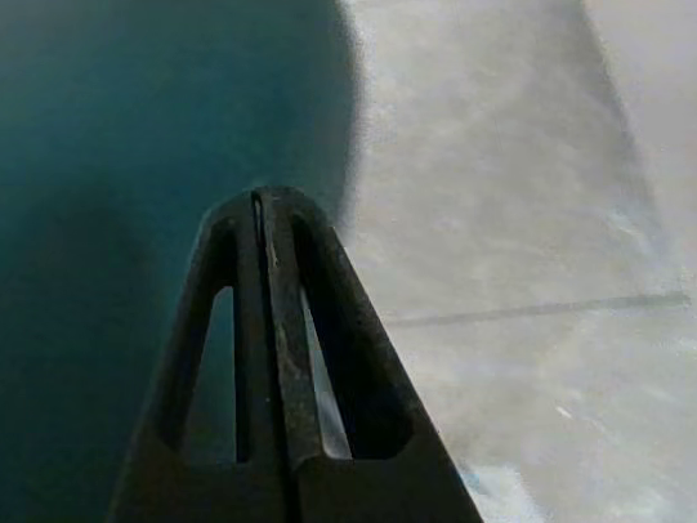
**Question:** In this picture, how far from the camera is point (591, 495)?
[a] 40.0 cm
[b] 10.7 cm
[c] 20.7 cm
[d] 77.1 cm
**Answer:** [d]

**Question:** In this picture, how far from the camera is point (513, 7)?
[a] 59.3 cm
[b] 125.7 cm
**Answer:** [b]

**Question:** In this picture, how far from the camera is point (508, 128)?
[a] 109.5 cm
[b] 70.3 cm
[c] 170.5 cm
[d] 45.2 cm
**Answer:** [a]

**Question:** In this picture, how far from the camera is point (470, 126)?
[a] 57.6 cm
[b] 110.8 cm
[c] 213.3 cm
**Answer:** [b]

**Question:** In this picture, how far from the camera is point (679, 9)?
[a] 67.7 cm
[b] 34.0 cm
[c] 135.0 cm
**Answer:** [a]

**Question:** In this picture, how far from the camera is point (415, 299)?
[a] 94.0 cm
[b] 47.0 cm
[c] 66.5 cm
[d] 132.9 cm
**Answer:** [a]

